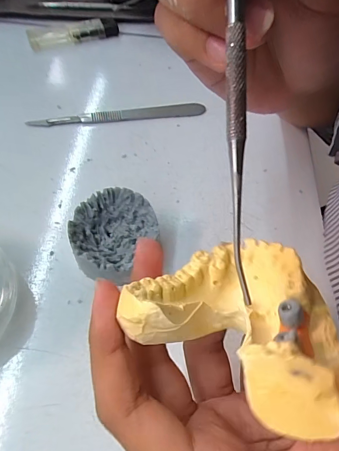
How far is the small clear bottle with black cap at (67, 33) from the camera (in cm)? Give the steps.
Endpoints: (28, 41), (118, 26)
True span ≈ 8.4 cm
Span in the image = √((118 − 28)² + (41 − 26)²) = 91 px
Focal length ≈ 350 px
Distance from the camera = focal length × true span / span in the image = 350 × 8.4 / 91 = 32.3 cm
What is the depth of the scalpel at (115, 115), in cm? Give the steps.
Endpoints: (26, 122), (206, 108)
True span ≈ 14.4 cm
Span in the image = √((206 − 26)² + (122 − 108)²) = 181 px
Distance from the camera = focal length × true span / span in the image = 350 × 14.4 / 181 = 27.8 cm
